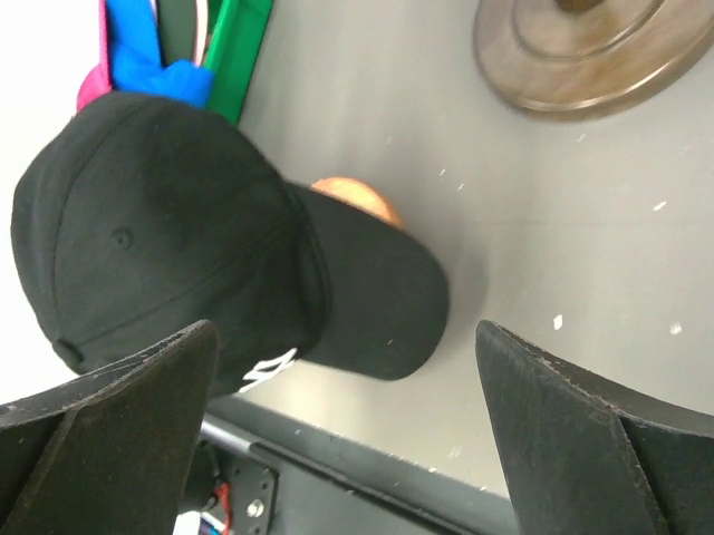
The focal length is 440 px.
### Out of point (324, 414) and point (12, 298), which one is the farther away?
Point (12, 298), by depth.

### need distance point (638, 387) to point (127, 232)
Around 283 millimetres, point to point.

### Seen from the camera, which is farther off, point (355, 391) or point (87, 326)?
point (355, 391)

